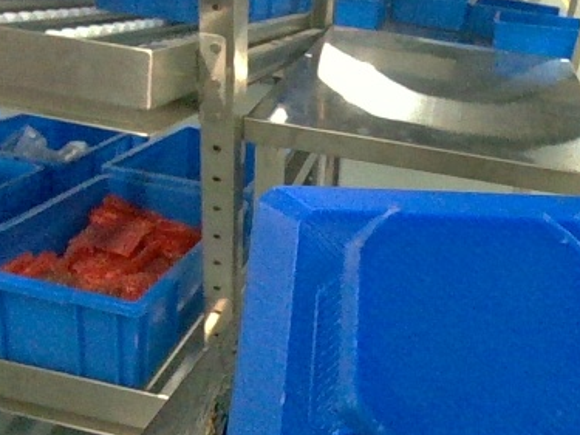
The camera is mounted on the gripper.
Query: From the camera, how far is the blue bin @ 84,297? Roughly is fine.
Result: 38 inches or so.
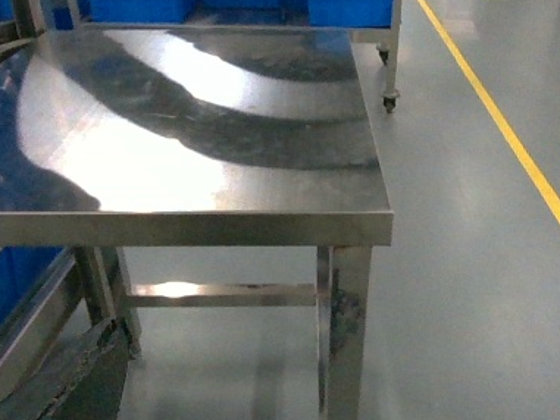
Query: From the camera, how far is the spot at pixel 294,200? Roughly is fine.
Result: 22 inches or so.
